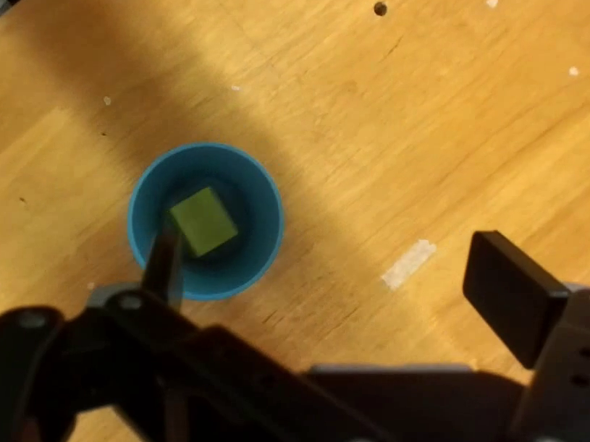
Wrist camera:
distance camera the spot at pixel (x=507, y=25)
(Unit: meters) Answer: Looks like 0.369 m.
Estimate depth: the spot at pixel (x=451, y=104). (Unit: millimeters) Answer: It's 361 mm away.
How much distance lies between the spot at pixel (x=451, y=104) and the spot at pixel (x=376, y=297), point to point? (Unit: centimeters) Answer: Around 13.6 cm, point to point.
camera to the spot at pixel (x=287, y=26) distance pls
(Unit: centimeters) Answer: I'd estimate 34.5 cm.
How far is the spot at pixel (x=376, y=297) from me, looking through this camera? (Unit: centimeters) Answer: Approximately 35.0 cm.
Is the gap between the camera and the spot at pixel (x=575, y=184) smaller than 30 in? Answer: Yes.
